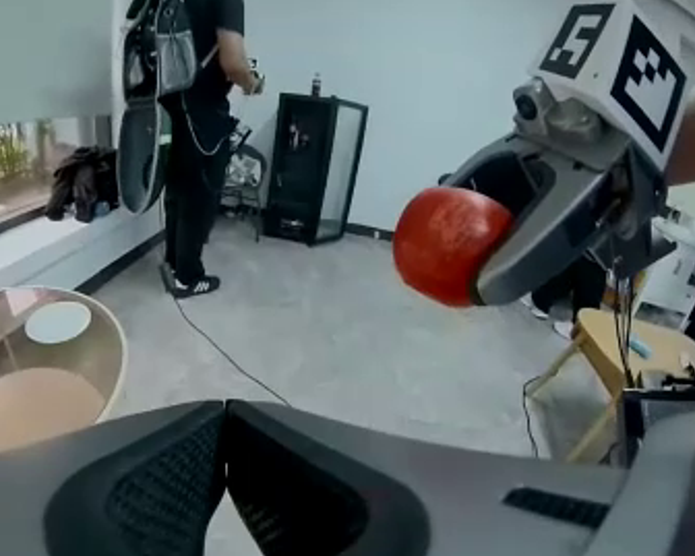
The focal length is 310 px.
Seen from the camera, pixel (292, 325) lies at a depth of 1.6 m.
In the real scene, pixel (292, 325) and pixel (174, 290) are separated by 0.7 m, point to point.
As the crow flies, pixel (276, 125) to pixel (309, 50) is 0.7 m.
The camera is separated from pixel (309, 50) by 2.2 m.
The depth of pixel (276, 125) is 2.2 m.
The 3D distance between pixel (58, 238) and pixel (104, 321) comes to 0.8 m.
